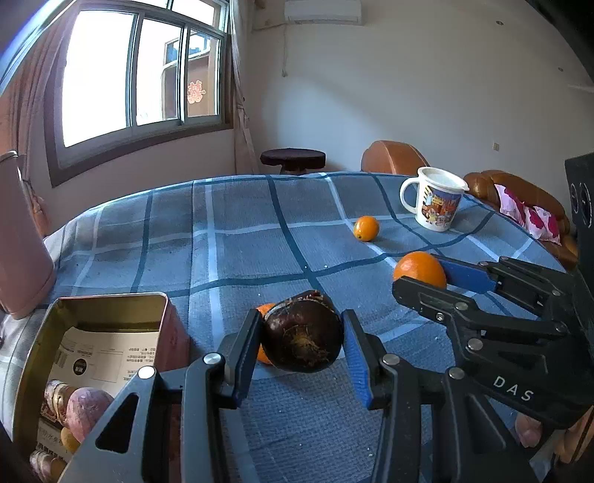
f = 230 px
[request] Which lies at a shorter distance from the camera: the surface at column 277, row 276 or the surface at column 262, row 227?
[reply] the surface at column 277, row 276
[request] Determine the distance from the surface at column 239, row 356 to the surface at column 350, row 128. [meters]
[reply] 2.511m
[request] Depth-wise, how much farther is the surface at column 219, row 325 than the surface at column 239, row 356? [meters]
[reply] 0.104m
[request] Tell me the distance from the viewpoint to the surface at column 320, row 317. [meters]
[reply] 0.106m
